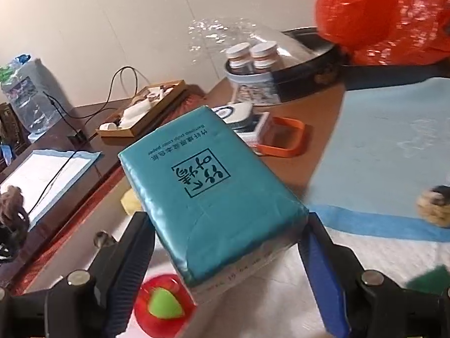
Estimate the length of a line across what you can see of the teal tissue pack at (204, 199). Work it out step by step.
True size: about 4.8 cm
Opposite edges: (157, 230), (263, 162)
Size in pixels = sqrt((263 - 157)^2 + (230 - 162)^2) = 126 px
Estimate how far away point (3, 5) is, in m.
1.380
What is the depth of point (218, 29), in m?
0.747
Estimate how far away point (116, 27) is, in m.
1.055
